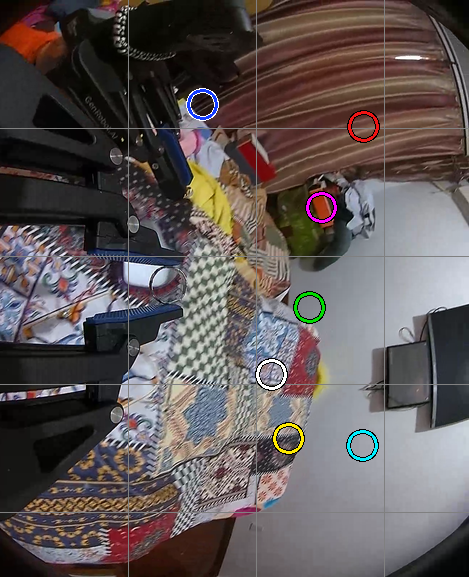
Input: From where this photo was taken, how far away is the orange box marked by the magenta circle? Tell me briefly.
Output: It's about 140.8 cm away.
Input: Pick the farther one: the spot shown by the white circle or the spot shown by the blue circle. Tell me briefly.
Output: The more distant is the spot shown by the blue circle.
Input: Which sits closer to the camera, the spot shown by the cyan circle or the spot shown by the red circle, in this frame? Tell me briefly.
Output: The spot shown by the cyan circle is closest.
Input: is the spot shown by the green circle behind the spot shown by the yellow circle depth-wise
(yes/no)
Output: yes
